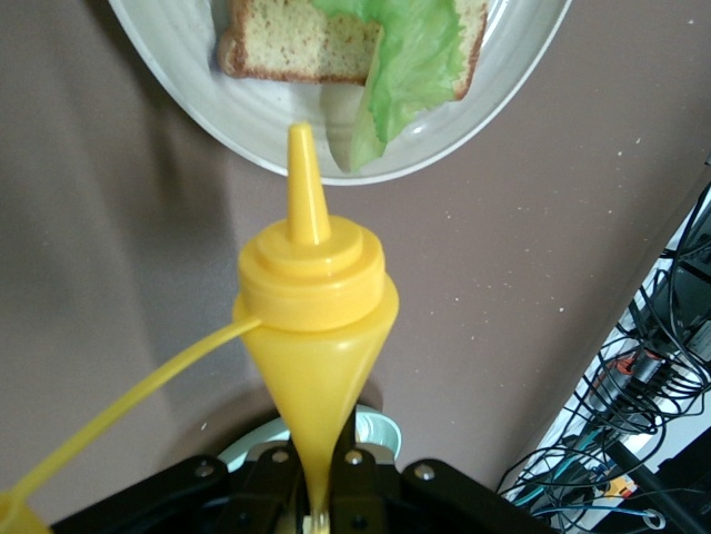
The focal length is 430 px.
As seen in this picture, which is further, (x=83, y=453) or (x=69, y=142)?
(x=83, y=453)

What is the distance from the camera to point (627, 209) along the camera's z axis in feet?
1.33

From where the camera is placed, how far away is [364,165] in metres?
0.21

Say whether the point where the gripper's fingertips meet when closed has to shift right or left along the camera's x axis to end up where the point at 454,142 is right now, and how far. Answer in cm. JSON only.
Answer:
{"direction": "right", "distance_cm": 6.1}

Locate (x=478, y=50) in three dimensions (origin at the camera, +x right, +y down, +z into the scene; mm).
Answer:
(56, -101, 198)

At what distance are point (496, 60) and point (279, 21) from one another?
0.384 feet

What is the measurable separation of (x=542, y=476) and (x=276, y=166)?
0.88m

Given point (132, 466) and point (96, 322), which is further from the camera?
point (132, 466)

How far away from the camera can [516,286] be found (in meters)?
0.39

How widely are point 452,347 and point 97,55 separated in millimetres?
340

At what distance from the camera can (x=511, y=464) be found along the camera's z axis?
2.386 ft

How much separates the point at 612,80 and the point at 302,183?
29.0cm

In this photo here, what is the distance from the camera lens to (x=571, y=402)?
679 mm

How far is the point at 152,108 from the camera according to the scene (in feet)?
0.57

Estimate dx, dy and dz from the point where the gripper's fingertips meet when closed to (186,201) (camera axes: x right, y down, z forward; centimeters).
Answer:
(-7.1, -9.1, 3.9)

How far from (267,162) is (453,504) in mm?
142

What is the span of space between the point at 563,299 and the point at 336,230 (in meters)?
0.41

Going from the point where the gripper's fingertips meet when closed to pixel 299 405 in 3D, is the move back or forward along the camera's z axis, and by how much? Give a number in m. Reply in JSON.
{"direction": "back", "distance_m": 0.057}

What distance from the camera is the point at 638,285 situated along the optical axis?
20.59 inches

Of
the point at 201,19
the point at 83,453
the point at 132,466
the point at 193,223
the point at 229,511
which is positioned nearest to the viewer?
the point at 229,511

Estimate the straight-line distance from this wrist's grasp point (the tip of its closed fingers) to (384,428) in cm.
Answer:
23.8

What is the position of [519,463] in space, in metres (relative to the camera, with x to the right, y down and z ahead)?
(0.276, 0.333, 0.732)

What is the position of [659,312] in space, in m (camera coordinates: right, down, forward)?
(0.410, 0.058, 0.579)

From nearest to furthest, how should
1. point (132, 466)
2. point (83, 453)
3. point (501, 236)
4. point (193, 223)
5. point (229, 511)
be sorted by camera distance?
point (229, 511) < point (193, 223) < point (83, 453) < point (132, 466) < point (501, 236)

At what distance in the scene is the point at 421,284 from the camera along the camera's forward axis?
0.32 metres

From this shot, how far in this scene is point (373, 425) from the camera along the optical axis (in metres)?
0.38

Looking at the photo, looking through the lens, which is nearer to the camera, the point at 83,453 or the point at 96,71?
the point at 96,71
